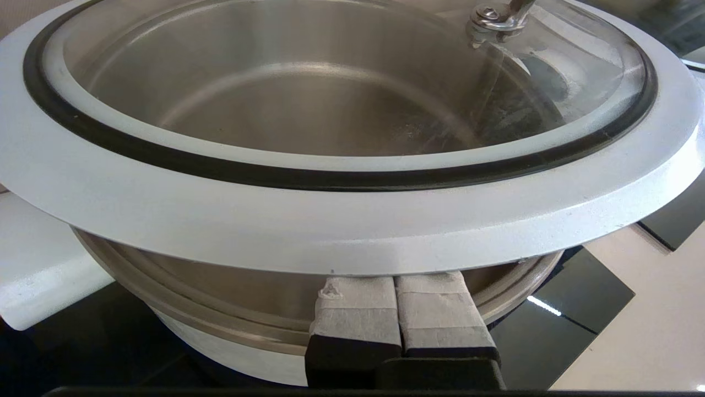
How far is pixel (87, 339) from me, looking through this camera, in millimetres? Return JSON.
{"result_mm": 229}
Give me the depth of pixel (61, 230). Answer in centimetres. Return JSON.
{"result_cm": 17.2}
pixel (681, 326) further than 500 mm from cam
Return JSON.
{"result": false}
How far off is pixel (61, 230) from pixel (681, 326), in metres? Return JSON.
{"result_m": 0.447}
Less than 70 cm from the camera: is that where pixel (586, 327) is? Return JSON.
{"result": true}
